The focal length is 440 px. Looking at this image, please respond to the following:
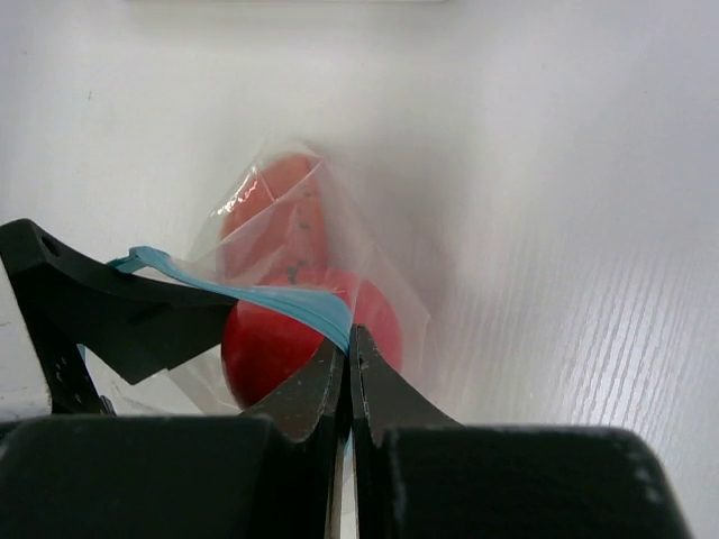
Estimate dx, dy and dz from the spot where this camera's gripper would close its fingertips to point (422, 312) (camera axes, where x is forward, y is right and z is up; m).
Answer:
(0.107, 0.041, -0.003)

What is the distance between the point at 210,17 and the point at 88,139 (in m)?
0.138

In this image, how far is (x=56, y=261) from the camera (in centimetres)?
13.7

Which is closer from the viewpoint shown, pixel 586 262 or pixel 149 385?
pixel 586 262

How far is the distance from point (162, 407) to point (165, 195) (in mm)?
154

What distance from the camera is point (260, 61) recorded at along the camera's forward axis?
0.294m

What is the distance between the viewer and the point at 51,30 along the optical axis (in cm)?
36.0

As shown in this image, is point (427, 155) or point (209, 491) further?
point (427, 155)

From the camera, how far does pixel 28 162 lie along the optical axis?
0.366m

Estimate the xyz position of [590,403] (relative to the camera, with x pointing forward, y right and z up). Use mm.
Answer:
(227, 120, -68)

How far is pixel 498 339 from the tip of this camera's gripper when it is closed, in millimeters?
124

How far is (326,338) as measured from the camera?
0.127 m

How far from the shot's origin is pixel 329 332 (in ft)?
0.419

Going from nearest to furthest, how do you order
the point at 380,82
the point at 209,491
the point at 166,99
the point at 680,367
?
the point at 209,491 → the point at 680,367 → the point at 380,82 → the point at 166,99

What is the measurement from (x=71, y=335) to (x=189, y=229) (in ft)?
0.540

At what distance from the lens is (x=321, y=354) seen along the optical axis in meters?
0.112

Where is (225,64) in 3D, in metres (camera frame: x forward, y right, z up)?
(0.303, -0.093, 0.145)

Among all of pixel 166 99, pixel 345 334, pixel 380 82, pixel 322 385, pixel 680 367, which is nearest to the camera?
pixel 322 385

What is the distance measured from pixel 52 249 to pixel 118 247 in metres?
0.209

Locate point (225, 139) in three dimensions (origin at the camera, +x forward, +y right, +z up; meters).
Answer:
(0.302, -0.092, 0.092)

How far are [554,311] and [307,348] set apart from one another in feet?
0.472

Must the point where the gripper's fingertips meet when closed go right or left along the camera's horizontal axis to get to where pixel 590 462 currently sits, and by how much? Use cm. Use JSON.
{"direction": "right", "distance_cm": 2.1}

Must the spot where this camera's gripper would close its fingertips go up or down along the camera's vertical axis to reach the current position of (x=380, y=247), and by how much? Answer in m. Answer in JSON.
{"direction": "up", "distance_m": 0.036}

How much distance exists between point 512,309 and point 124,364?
0.193 m

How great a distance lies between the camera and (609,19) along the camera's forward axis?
226mm

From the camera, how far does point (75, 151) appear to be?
34.9cm
